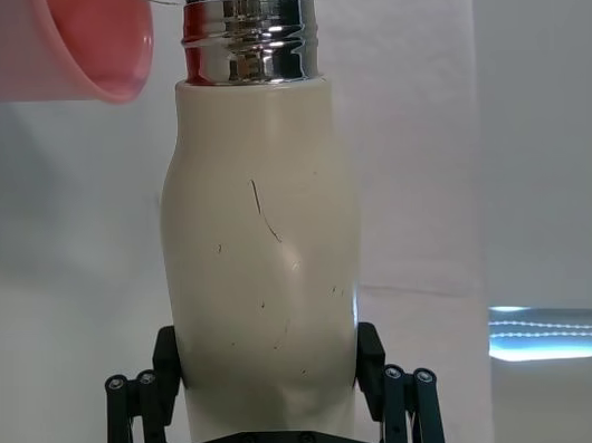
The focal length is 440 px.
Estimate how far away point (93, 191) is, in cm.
26.9
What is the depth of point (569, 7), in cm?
67.4
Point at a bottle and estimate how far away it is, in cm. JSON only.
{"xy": [260, 220], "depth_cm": 12.4}
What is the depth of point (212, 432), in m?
0.153
